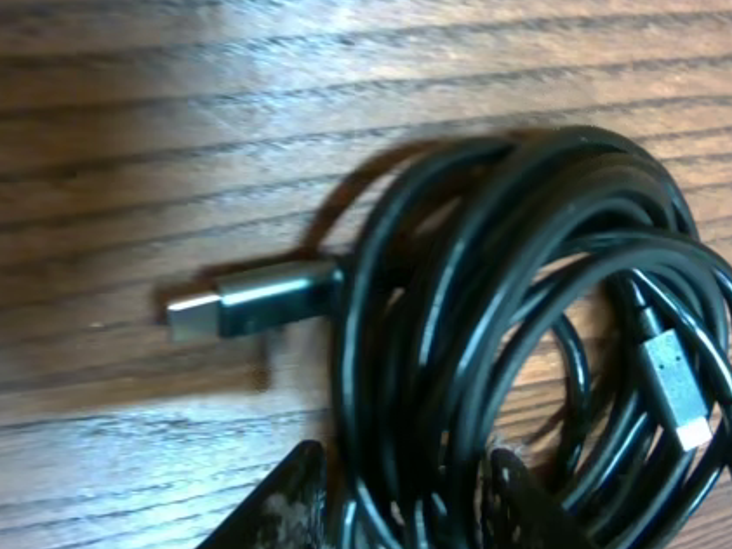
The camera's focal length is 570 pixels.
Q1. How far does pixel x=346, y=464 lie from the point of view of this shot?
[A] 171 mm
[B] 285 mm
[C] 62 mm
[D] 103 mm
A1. D

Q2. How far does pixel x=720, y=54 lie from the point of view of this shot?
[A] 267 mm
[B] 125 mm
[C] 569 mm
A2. B

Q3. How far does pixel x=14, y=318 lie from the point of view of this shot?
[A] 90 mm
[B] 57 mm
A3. A

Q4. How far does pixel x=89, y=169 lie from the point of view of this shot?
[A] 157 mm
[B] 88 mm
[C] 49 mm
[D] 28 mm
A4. B

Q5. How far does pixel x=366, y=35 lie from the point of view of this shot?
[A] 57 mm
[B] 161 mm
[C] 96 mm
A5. C

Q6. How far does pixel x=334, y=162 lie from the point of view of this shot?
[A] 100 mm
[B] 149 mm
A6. A

